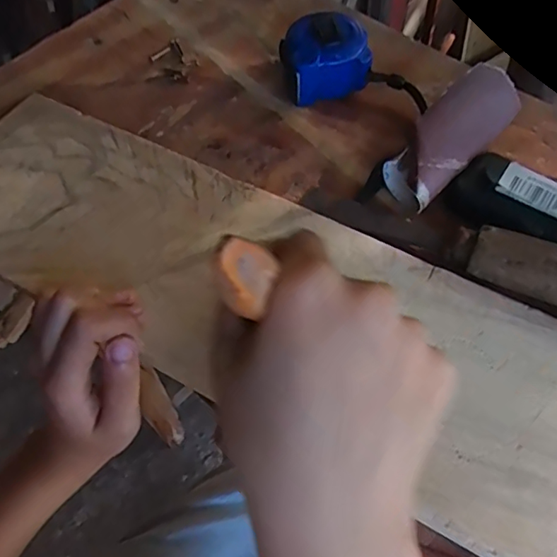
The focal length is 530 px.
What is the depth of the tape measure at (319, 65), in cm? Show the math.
Edges: (324, 11), (324, 100)
Real size: about 6.6 cm
Size in pixels = 100 - 11 = 89 px
Distance from the camera = focal length * real size / size in pixels = 530 * 6.6 / 89 = 39.3 cm
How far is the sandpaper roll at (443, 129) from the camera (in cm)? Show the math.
Edges: (390, 194), (508, 76)
Real size: about 10.7 cm
Size in pixels = sqrt((508 - 390)^2 + (194 - 76)^2) = 167 px
Distance from the camera = focal length * real size / size in pixels = 530 * 10.7 / 167 = 34.0 cm
